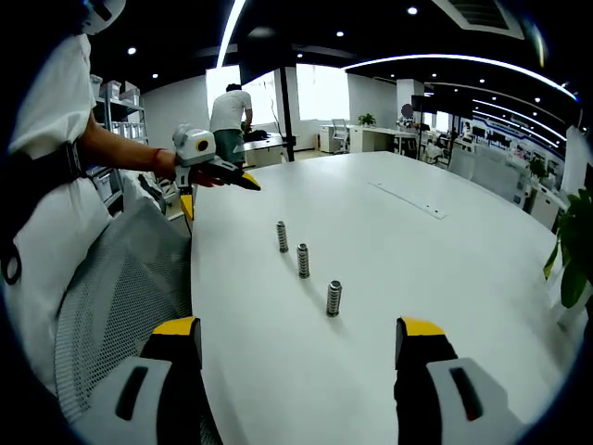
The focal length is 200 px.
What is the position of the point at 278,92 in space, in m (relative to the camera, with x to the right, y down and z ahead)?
(-0.517, -3.332, 3.865)

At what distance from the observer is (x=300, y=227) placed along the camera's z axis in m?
0.421

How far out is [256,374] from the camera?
0.170 m

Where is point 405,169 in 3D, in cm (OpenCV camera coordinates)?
(49.5, -28.6, 79.2)

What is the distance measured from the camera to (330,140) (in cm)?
449.0

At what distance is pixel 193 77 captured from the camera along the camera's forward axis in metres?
2.954

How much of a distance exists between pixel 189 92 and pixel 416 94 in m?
5.886

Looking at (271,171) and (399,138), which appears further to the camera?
(399,138)

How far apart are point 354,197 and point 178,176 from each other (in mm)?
447

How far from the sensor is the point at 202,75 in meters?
3.016

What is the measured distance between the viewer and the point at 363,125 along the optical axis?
3.823 metres

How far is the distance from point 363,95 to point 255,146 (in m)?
5.617

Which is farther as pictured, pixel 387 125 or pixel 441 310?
pixel 387 125

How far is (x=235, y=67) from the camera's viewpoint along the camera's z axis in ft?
10.509

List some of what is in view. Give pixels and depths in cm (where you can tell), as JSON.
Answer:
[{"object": "mesh chair", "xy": [120, 286]}, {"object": "person", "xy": [227, 110], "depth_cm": 178.2}]

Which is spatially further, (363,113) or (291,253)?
(363,113)

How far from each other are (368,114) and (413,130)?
1.103m

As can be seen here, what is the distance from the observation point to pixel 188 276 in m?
0.338
